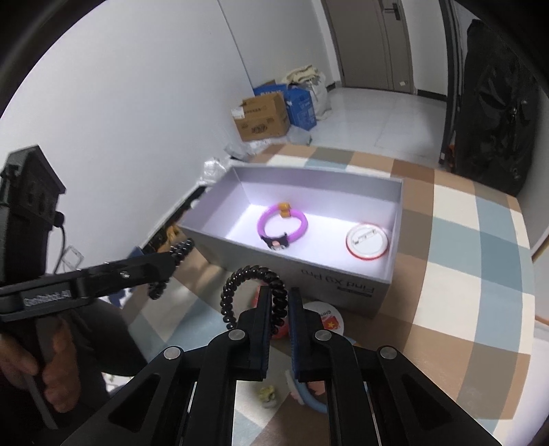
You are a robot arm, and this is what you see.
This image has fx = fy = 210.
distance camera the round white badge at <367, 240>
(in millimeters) The z-distance from the camera to the round white badge at <367, 240> is 189 mm.
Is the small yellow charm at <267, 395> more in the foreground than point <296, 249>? yes
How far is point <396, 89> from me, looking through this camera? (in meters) Seen from the camera, point <396, 89> lies at a depth of 1.57 m.
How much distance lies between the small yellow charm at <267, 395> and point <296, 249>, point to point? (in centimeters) Taking depth into account, the small yellow charm at <267, 395> and point <296, 249> are 13 cm apart.
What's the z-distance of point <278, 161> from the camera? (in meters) Point <278, 161> is at a depth of 0.32 m.
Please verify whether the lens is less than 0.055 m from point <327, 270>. no
